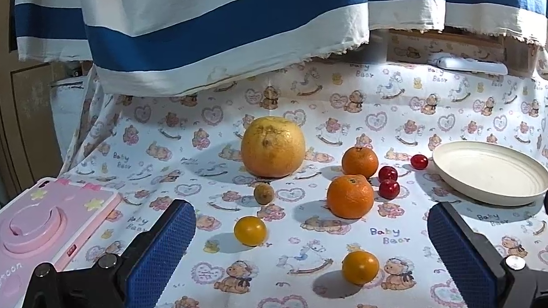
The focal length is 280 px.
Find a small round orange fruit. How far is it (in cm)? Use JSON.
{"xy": [349, 196], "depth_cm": 26.6}
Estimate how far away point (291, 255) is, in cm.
22.4
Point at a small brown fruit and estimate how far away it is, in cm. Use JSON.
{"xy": [262, 192], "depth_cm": 29.8}
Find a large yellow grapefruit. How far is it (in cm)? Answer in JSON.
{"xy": [272, 143], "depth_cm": 33.6}
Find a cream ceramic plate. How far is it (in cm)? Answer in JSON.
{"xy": [486, 172], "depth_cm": 35.2}
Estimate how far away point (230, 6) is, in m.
0.338
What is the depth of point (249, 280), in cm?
19.2
